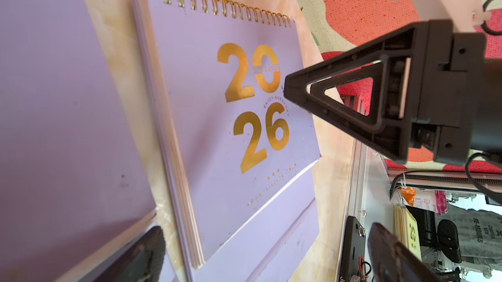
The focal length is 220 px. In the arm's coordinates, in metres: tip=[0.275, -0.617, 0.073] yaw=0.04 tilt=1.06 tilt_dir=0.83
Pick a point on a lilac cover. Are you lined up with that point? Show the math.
Lilac cover: at (231, 194)
Where the gripper would land if lowered vertically: (203, 218)
Offset right in the picture ~ 0.019 m
Offset up in the picture ~ 0.010 m
Picture right, in the arm's axes = (cos(yaw), sin(yaw)) = (cos(0.04), sin(0.04)) = (0.999, 0.040)
Picture up, in the arm's axes = (-sin(yaw), cos(yaw)) = (-0.040, 0.999)
Move = offset right * picture right + offset up * picture up = 0.019 * (0.999, 0.040) + 0.010 * (-0.040, 0.999) = (0.019, 0.011) m
Target = tip + move = (0.275, -0.617) + (0.019, 0.011) = (0.294, -0.606) m
Distance to move = sqrt(0.019**2 + 0.011**2) = 0.022 m
Lined up (within 0.02 m)? 0.022 >= 0.02, so no
